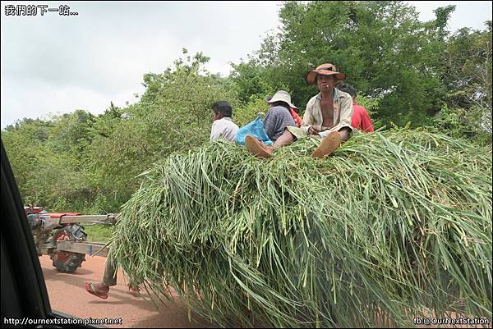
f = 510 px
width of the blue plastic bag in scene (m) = 0.27
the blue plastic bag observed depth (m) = 4.82
